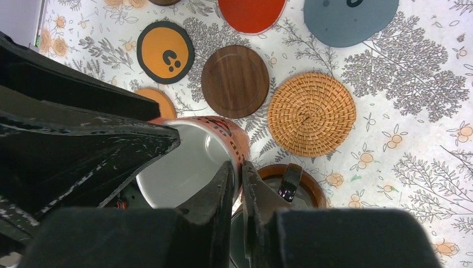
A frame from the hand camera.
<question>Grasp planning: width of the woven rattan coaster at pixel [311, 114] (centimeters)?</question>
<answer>9.7</answer>
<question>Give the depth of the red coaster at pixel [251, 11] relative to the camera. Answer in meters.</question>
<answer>0.283</answer>
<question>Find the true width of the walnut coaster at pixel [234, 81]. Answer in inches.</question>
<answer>3.6</answer>
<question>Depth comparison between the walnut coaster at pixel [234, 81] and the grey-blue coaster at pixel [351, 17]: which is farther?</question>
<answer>walnut coaster</answer>
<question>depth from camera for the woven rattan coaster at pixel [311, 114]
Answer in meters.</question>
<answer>0.281</answer>
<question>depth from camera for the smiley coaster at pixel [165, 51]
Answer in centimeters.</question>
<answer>32.8</answer>
